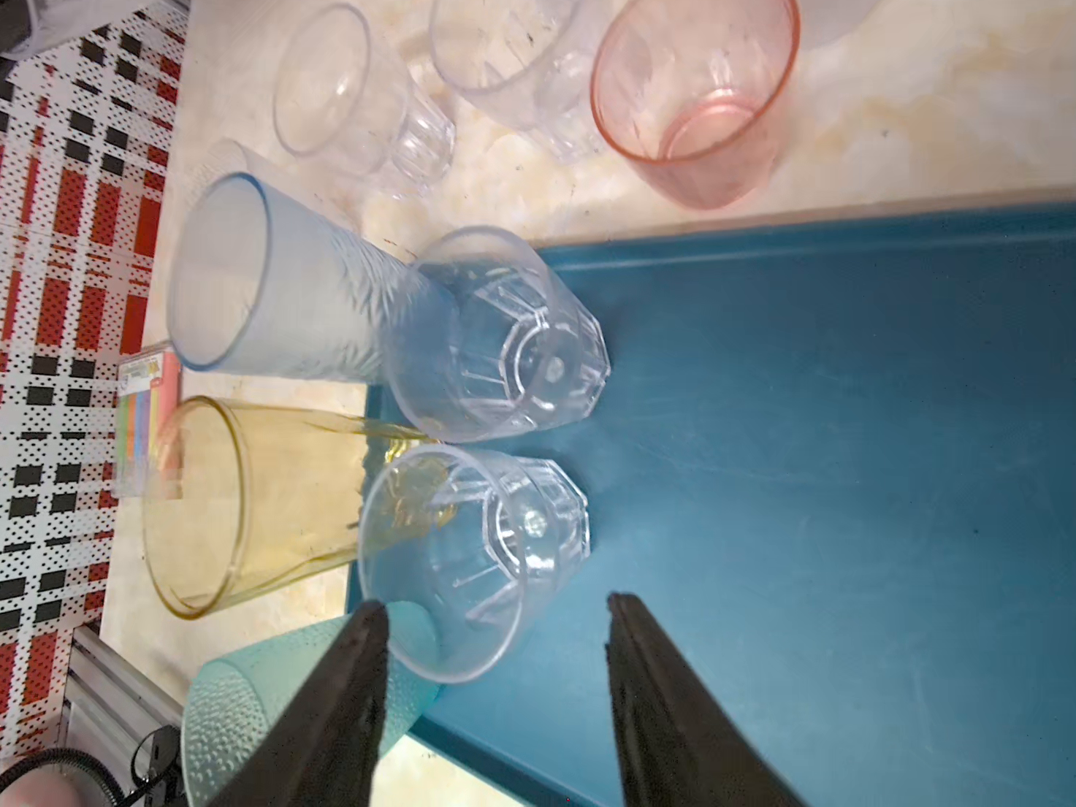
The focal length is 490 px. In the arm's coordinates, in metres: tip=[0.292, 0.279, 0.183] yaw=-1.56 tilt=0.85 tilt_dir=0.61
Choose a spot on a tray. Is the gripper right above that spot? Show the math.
Tray: pixel (875, 458)
Going straight down, the gripper lands at: (685, 544)
Offset right in the image ≈ 0.076 m
Offset up in the image ≈ 0.037 m
Image right, in the arm's axes = (cos(yaw), sin(yaw)) = (cos(-1.56), sin(-1.56)) = (0.011, -1.000)
Image up, in the arm's axes = (-sin(yaw), cos(yaw)) = (1.000, 0.011)
Move = offset right × image right + offset up × image up = 0.076 × (0.011, -1.000) + 0.037 × (1.000, 0.011) = (0.038, -0.076) m
Goal = tip + move = (0.292, 0.279) + (0.038, -0.076) = (0.330, 0.203) m
Distance to move = √(0.038² + (-0.076)²) = 0.085 m
Lined up (within 0.02 m)? 0.085 ≥ 0.02, so no
